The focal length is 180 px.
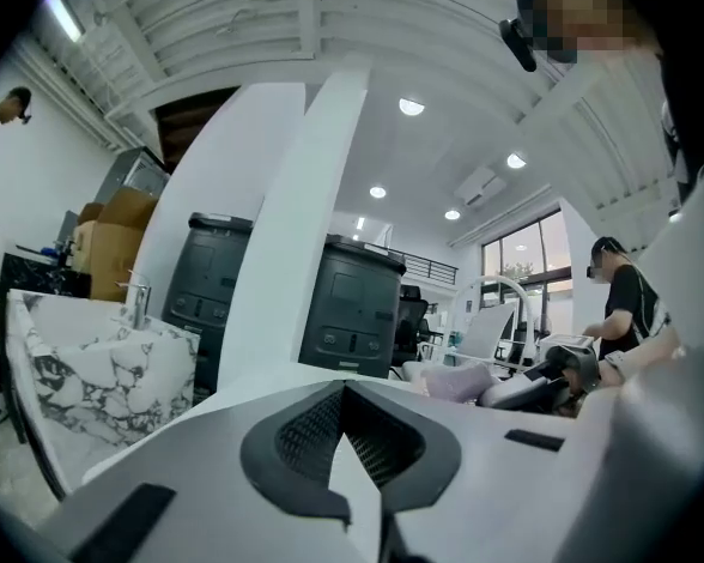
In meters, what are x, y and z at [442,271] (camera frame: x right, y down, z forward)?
(3.557, -0.418, 6.772)

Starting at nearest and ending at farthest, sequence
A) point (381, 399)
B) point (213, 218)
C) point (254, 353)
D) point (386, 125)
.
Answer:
point (381, 399) → point (254, 353) → point (213, 218) → point (386, 125)

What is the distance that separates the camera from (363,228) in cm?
651.4

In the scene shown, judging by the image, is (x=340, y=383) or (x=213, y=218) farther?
(x=213, y=218)

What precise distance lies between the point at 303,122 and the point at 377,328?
1.010 metres

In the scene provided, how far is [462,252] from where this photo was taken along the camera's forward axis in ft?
21.783

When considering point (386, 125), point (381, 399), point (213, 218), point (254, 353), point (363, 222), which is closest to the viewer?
point (381, 399)

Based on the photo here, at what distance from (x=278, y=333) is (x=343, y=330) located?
15.08 inches

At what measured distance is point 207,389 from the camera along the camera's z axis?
660mm

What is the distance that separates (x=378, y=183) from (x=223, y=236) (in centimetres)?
569.5

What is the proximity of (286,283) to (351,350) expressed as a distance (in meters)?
0.482

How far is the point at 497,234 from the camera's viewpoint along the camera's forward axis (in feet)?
17.156

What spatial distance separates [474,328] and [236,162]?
6.737 ft

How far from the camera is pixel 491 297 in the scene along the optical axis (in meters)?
5.199

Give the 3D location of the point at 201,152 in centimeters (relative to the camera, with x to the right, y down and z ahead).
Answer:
(-97.6, -87.4, 83.3)

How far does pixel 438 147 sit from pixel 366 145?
1.898 metres

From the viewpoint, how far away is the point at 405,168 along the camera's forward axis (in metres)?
4.758

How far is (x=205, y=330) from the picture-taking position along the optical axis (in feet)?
2.328

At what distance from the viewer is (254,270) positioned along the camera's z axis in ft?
1.609

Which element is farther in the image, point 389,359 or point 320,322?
point 389,359

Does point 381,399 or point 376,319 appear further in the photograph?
point 376,319

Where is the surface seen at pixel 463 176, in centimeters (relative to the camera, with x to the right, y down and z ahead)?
(322.0, -301.2, 439.7)

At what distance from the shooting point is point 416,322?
173.1 cm
